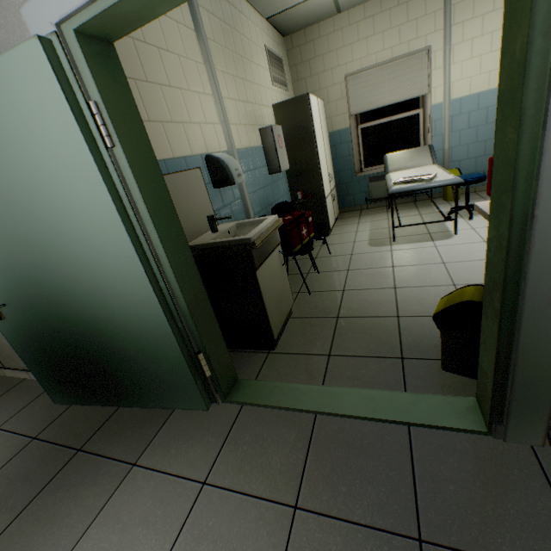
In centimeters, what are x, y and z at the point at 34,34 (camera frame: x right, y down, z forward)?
(-98, -98, 112)

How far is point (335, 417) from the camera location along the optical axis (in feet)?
5.24

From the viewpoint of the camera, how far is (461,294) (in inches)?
60.8

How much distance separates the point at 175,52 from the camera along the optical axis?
2.21 m

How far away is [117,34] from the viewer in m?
1.20

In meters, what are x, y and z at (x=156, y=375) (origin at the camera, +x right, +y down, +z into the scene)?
(-0.77, 0.65, 1.79)

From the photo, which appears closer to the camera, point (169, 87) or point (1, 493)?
point (1, 493)

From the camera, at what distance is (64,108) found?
1.14 metres

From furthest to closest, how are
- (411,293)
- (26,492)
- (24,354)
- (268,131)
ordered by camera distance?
(268,131)
(411,293)
(24,354)
(26,492)

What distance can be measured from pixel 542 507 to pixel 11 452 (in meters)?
3.03

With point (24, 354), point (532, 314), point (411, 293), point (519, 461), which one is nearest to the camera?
point (532, 314)

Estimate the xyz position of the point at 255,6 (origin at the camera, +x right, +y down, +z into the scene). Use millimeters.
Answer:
(-272, -3613, 3699)

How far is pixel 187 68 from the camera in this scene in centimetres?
234

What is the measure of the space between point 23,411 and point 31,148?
226 centimetres

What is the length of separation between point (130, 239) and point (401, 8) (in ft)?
18.6

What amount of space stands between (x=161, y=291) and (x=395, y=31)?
5.62 metres

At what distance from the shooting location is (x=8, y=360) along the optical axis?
9.14ft

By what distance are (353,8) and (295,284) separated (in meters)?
4.71

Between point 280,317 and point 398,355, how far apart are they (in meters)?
0.94

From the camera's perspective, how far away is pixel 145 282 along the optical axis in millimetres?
1461

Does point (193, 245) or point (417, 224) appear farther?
point (417, 224)

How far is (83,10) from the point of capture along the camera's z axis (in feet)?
3.43

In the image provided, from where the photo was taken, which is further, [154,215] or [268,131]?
[268,131]
